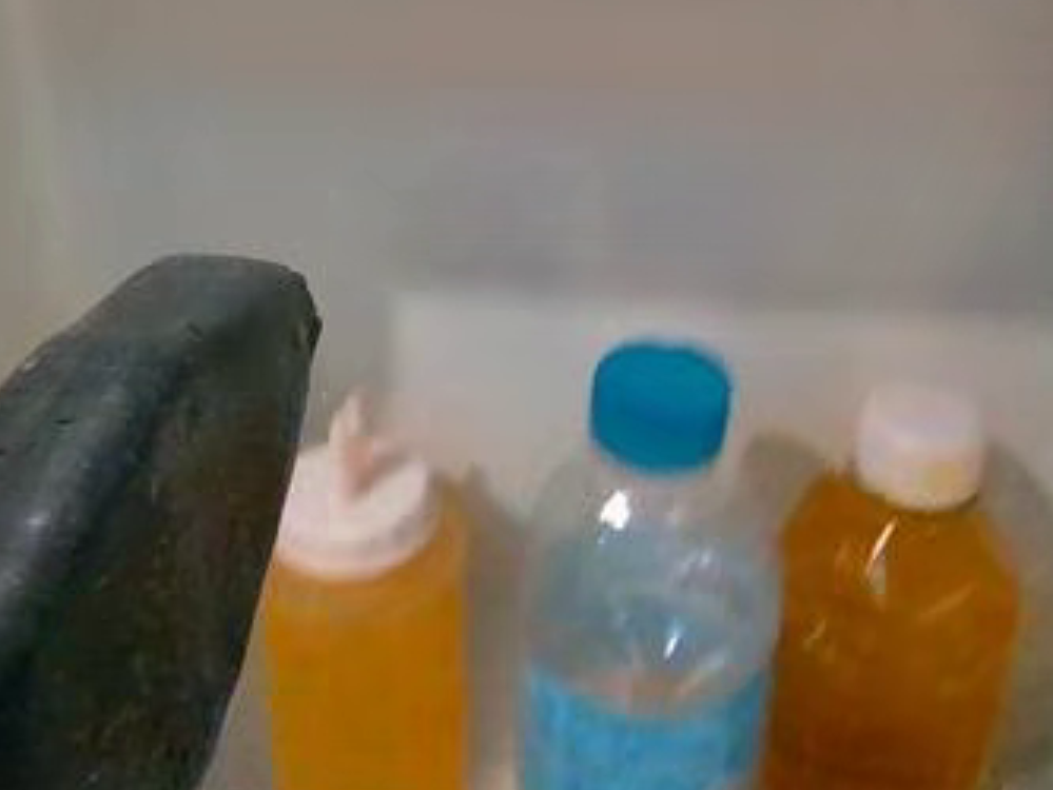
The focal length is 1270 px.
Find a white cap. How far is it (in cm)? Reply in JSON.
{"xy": [362, 500], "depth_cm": 28.8}
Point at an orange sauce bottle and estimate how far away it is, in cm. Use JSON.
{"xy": [902, 589], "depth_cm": 29.0}
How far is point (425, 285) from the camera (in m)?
0.300
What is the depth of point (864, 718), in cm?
30.2
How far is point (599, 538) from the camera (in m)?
0.281
